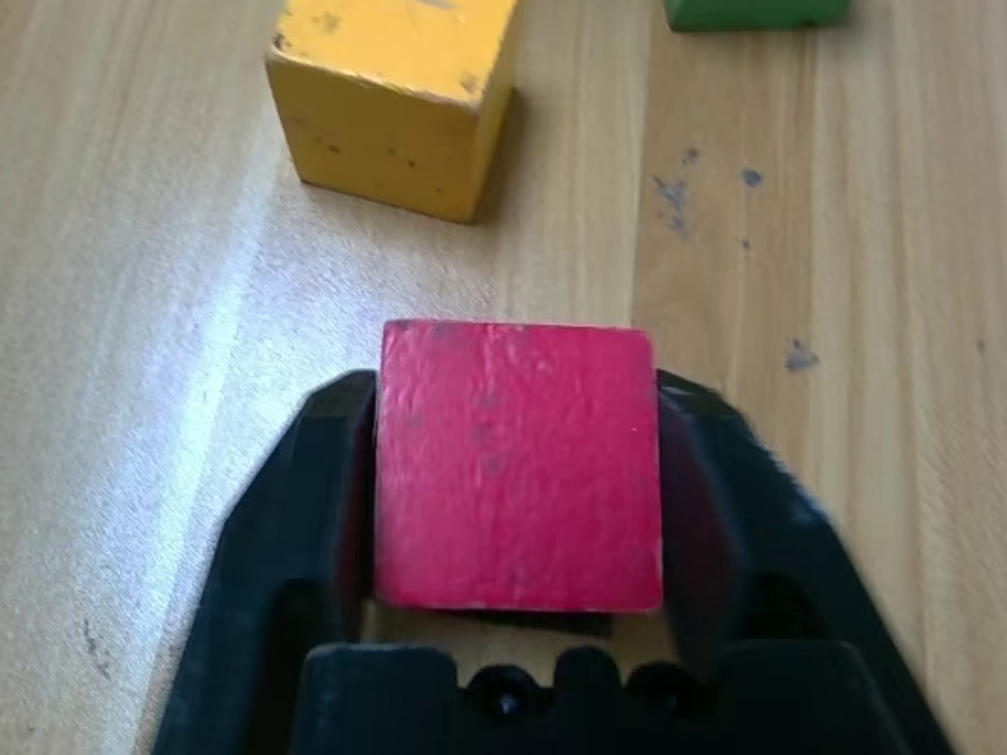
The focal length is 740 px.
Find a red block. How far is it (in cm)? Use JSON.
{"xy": [517, 429], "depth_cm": 10.4}
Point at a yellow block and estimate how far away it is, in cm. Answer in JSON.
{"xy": [391, 53], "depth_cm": 12.8}
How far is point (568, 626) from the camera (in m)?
0.13
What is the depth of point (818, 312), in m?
0.15
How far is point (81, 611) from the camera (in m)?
0.13
